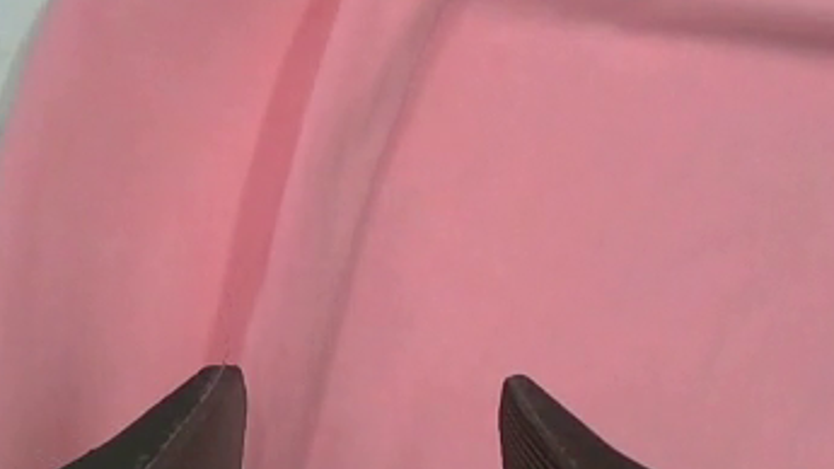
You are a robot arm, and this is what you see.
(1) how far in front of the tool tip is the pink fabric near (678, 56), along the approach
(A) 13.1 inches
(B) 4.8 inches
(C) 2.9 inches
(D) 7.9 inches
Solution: B
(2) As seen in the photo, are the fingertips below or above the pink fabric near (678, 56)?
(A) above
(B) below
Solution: B
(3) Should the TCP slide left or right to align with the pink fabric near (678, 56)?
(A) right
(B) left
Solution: A
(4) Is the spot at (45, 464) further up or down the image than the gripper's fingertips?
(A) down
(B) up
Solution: A
